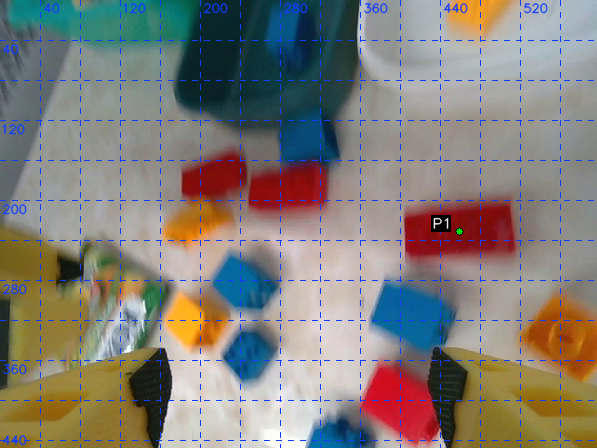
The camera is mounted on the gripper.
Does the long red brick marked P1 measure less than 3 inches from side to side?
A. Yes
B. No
A. Yes
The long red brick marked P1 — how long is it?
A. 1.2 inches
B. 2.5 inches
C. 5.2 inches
B. 2.5 inches
